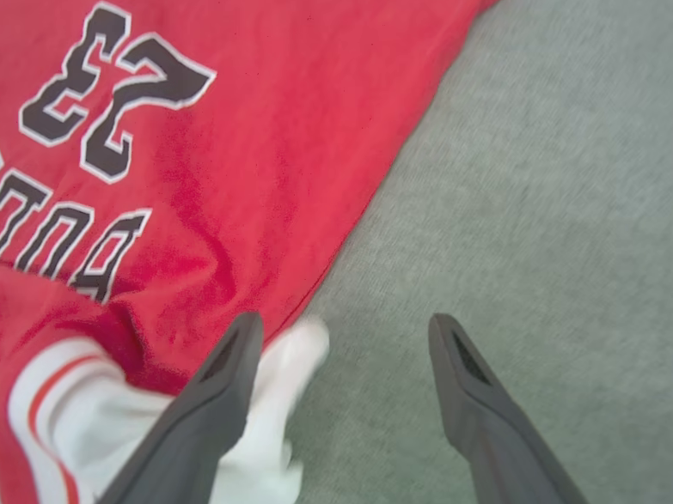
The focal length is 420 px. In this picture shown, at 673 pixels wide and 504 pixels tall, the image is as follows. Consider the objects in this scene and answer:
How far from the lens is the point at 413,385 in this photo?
0.521 feet

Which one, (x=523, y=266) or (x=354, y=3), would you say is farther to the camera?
(x=354, y=3)

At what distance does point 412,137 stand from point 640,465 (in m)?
0.153

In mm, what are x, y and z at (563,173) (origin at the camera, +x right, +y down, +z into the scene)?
(98, -34, 181)

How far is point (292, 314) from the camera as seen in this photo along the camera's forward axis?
0.558 feet

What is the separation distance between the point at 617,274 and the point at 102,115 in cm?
24.7

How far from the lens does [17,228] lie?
20.0cm

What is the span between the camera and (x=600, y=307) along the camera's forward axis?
161 mm

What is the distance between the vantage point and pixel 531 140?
0.616ft

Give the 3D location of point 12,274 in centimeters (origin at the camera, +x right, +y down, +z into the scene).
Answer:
(-14.6, 1.0, 18.9)

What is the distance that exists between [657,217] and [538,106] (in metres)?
0.069

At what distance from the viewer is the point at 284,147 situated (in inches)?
7.60

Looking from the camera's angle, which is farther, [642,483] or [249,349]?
[642,483]

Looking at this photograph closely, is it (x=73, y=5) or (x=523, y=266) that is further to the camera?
(x=73, y=5)

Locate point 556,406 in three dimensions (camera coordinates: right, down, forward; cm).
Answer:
(7.9, 5.6, 15.2)

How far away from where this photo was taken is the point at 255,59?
216mm

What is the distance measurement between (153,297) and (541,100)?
0.192 meters

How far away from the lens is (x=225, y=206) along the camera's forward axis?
0.188 metres

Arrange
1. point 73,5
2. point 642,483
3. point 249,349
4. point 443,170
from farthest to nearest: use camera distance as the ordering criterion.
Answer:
point 73,5 → point 443,170 → point 642,483 → point 249,349

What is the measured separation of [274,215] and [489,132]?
103 mm

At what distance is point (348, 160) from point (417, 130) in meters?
0.035

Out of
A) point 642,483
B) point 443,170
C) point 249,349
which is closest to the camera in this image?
point 249,349

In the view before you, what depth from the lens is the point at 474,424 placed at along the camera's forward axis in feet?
0.262
